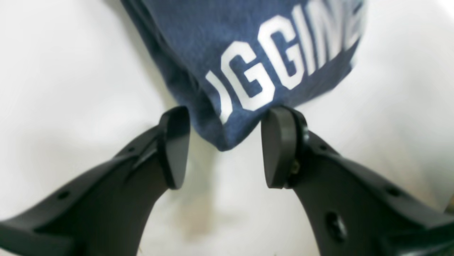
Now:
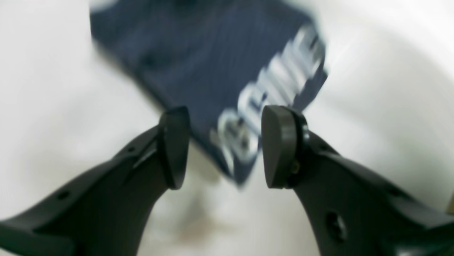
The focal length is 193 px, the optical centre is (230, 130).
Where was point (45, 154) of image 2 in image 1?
[18, 86]
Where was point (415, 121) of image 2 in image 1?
[443, 82]
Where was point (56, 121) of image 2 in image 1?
[32, 48]
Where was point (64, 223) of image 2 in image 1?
on the gripper
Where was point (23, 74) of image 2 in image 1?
out of view
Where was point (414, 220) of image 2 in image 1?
on the gripper
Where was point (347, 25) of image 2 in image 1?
out of view
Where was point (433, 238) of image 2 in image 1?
on the gripper
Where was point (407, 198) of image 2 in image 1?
on the gripper
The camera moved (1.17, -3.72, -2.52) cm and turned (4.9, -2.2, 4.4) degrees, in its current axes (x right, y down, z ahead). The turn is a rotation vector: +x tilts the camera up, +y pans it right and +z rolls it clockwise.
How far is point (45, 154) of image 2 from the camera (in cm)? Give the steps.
In image 1: (18, 86)
Lens distortion: too large to triangulate
Estimated depth ≈ 21.5 cm
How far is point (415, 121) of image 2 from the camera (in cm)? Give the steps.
In image 1: (443, 82)
Lens distortion: too large to triangulate
Estimated depth ≈ 20.4 cm
